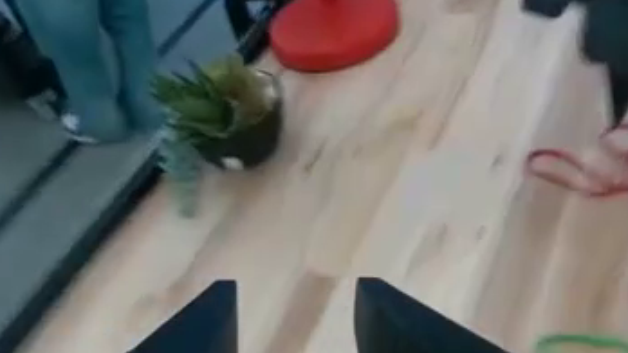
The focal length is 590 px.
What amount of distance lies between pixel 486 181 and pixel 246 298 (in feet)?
0.703

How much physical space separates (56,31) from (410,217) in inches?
58.92

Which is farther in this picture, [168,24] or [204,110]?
[168,24]

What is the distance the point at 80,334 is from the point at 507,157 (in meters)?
0.383

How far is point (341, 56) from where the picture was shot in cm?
64.2

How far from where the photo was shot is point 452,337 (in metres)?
0.082

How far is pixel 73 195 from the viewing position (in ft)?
6.773

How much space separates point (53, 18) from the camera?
1612 millimetres

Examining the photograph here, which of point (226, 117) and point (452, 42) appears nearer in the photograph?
point (226, 117)

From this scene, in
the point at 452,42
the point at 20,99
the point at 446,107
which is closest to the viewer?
the point at 446,107

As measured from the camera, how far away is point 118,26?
72.82 inches

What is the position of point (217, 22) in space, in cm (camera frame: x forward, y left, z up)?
(282.8, 47.4, 74.3)

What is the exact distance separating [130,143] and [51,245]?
0.513 metres

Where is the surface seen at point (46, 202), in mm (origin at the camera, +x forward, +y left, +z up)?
(2075, 999, -96)

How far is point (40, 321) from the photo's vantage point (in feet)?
1.574

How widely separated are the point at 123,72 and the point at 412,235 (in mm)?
1720

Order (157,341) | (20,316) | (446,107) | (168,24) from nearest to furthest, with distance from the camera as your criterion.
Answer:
(157,341), (20,316), (446,107), (168,24)

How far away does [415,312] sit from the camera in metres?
0.091

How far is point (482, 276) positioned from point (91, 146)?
210.3 cm

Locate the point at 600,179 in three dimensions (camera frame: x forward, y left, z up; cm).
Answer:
(46.6, -21.3, -0.3)

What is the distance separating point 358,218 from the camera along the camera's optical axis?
1.605ft

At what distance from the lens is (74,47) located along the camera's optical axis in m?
1.709

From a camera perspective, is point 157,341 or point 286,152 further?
point 286,152
